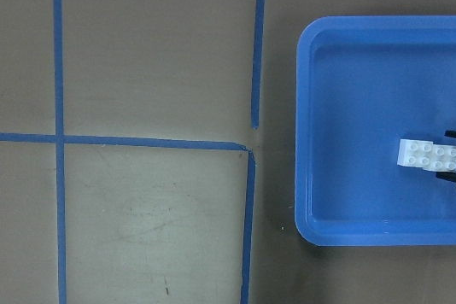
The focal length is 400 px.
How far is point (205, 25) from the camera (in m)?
0.473
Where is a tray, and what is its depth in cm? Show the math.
Position in the image: (382, 78)
Edge pixels: (400, 16), (400, 244)
Span in the image = 244 − 16 = 228 px
Physical span ≈ 26.5 cm
Distance = focal length × physical span / span in the image = 400 × 26.5 / 228 = 46.5 cm
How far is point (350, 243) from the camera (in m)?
0.483
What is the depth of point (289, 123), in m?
0.491
